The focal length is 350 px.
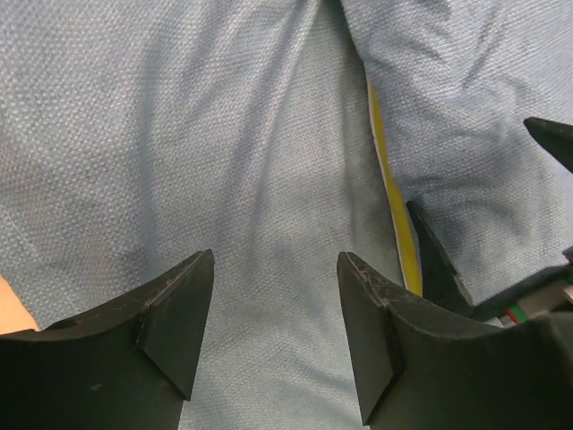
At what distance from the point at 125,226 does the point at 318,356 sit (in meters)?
0.173

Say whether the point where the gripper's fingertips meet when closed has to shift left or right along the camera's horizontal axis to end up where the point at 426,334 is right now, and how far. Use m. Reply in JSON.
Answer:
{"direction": "right", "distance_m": 0.030}

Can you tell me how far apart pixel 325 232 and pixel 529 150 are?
0.153 m

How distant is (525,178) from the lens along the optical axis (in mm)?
243

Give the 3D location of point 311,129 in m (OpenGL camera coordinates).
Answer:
(0.015, 0.063, -0.243)

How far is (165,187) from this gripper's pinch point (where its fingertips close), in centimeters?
8.9

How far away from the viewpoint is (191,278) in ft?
0.380

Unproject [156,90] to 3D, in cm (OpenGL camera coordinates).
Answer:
(-7.3, 7.1, -19.2)

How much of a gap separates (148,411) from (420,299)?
0.073 m

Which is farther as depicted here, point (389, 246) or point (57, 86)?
point (389, 246)

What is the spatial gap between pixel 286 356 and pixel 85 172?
0.180 metres

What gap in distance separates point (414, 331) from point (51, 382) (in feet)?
0.204

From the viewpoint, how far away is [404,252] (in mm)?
271

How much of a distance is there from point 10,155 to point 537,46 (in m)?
0.321

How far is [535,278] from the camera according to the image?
162mm

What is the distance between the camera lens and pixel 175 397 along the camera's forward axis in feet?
0.331

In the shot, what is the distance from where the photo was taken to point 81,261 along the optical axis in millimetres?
181

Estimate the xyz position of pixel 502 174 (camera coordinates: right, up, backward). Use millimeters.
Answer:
(145, 31, -236)

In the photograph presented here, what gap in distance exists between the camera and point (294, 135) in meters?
0.238

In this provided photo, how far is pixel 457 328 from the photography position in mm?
69

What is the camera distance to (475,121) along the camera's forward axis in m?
0.223

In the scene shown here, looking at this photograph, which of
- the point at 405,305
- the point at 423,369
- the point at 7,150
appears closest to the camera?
the point at 423,369

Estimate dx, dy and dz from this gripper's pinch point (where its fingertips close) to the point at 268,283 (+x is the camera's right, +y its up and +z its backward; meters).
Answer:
(-0.009, -0.028, -0.093)

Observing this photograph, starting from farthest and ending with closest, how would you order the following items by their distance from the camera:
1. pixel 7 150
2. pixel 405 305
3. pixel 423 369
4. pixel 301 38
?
pixel 301 38, pixel 7 150, pixel 405 305, pixel 423 369

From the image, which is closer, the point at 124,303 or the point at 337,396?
the point at 124,303

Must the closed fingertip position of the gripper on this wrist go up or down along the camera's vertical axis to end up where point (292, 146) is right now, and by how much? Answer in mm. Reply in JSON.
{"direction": "up", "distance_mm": 66}
